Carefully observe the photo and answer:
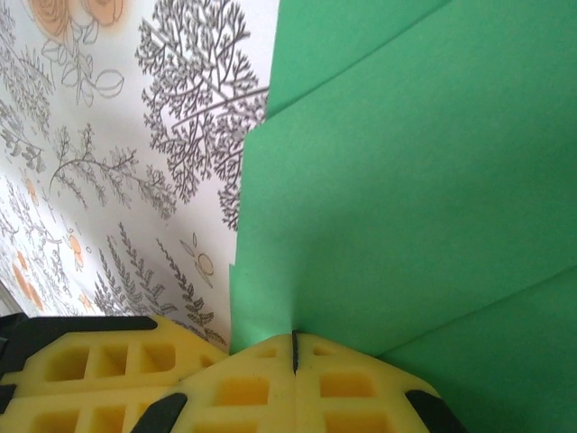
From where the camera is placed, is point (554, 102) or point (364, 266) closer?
point (554, 102)

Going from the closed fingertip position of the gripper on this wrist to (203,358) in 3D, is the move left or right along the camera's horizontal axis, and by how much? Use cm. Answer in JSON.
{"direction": "left", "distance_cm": 2.8}

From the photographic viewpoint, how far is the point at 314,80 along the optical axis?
0.218ft

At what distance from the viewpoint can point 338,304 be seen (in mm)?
79

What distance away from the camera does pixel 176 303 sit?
0.136 metres

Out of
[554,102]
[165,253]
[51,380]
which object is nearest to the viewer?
[554,102]

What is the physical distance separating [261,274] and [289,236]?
0.68 inches

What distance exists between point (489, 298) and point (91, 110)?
140 millimetres

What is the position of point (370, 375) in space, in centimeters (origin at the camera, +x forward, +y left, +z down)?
(6.9, -1.6, 3.1)

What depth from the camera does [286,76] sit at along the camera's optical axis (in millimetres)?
70

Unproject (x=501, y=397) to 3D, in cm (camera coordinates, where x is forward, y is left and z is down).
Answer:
(6.2, -3.8, 3.2)

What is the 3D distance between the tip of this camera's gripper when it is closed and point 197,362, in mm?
32

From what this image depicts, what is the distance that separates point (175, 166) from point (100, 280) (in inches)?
4.61

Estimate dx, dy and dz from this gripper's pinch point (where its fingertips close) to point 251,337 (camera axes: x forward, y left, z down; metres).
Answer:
(0.012, 0.013, 0.001)

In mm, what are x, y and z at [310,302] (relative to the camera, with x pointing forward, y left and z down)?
(85, -5, 21)

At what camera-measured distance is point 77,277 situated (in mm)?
214

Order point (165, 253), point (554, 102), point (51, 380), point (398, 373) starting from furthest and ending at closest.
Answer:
point (165, 253), point (51, 380), point (398, 373), point (554, 102)

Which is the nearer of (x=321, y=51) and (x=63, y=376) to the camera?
(x=321, y=51)

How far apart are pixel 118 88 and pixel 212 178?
0.162ft

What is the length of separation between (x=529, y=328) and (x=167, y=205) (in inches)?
4.03

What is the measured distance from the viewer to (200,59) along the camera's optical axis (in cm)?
8.4

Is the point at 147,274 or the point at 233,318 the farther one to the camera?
the point at 147,274

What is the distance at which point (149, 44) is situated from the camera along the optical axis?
0.314 ft

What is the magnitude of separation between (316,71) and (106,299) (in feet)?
0.586

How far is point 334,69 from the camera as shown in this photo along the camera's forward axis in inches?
2.48

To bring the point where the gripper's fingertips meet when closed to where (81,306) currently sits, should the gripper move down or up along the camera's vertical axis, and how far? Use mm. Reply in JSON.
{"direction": "down", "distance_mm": 24}

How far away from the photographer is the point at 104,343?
105 millimetres
